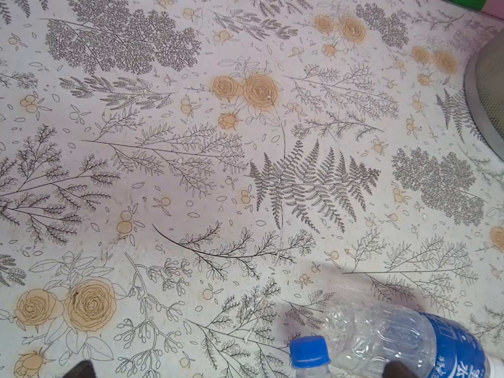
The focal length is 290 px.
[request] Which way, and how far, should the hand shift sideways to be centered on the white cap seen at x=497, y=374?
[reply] Measured sideways from the fingers, the position of the white cap seen at x=497, y=374 is 220 mm right.
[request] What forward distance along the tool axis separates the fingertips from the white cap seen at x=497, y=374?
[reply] The remaining forward travel before the fingers are even with the white cap seen at x=497, y=374 is 103 mm.
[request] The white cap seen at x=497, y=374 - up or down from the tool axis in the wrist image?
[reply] Seen from the hand camera, aiming at the white cap seen at x=497, y=374 calls for a shift down.
